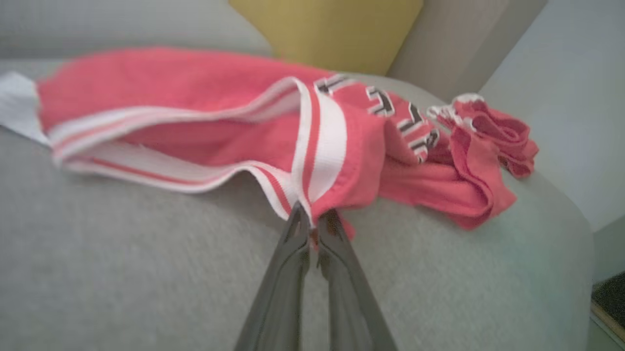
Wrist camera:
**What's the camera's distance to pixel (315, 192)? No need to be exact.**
~11 cm

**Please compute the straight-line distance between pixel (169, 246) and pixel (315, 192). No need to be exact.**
~8 cm

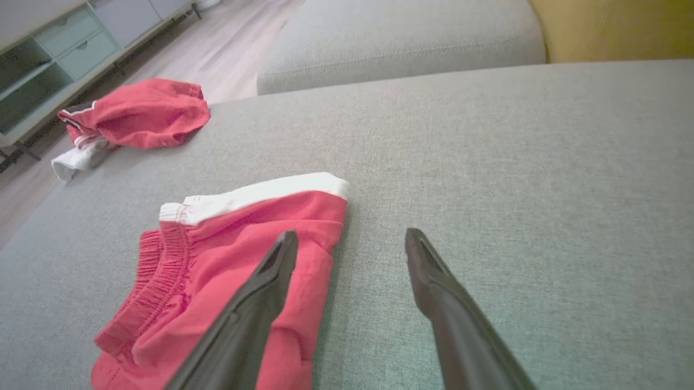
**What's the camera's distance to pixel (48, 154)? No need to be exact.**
~146 cm

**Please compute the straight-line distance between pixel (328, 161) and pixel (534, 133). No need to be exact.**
~18 cm

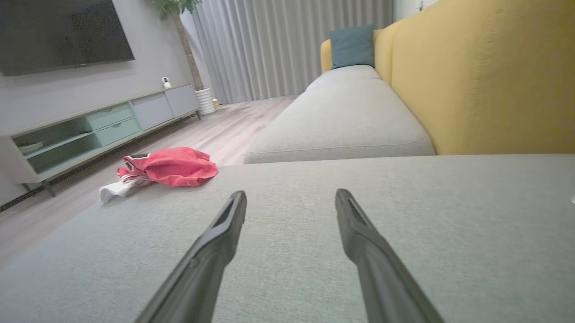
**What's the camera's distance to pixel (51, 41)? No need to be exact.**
~174 cm

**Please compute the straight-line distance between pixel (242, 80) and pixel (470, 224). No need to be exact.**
~409 cm

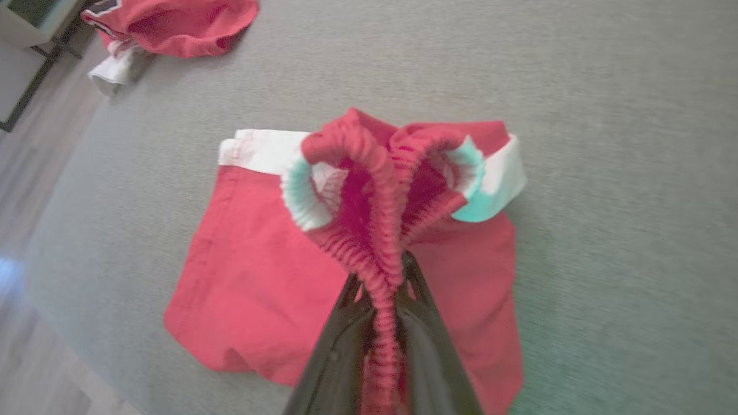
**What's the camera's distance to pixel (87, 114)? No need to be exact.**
~136 cm

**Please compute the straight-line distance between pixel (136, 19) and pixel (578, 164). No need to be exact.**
~43 cm

